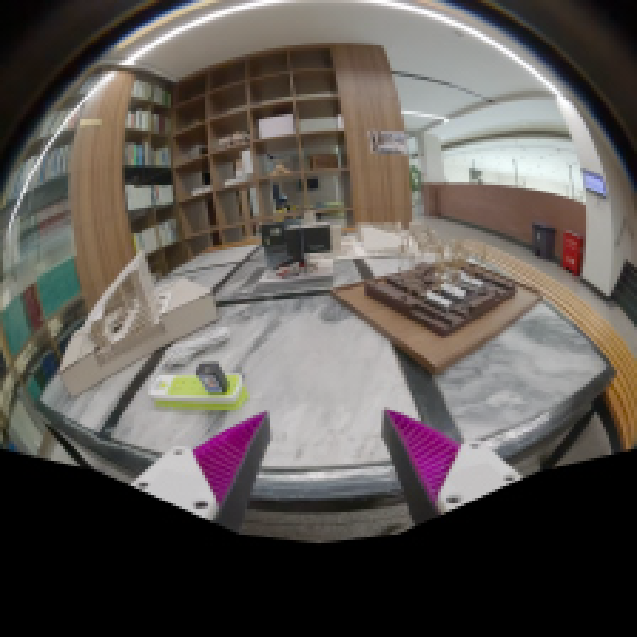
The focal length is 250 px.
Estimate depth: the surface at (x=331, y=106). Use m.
2.24 metres
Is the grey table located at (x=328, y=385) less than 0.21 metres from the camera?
No
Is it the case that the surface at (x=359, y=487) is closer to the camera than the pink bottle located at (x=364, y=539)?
Not in frame
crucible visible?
No
